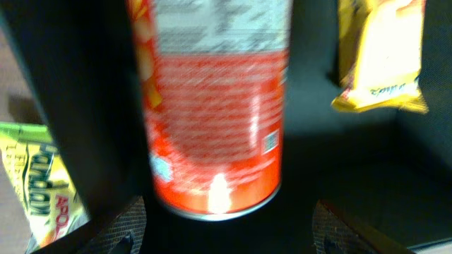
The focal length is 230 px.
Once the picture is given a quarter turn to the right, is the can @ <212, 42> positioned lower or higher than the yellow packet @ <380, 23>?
Higher.
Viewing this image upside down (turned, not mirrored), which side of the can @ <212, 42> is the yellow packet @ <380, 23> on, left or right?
Left.
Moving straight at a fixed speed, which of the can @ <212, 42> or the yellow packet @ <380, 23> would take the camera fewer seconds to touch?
The can.
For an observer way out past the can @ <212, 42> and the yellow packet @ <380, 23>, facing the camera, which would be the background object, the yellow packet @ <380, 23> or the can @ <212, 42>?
The can.
